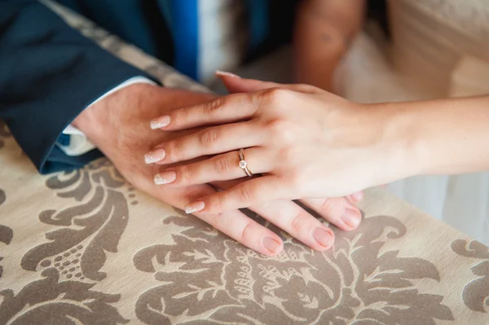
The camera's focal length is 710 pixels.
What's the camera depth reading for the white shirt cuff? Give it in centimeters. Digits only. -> 54.2
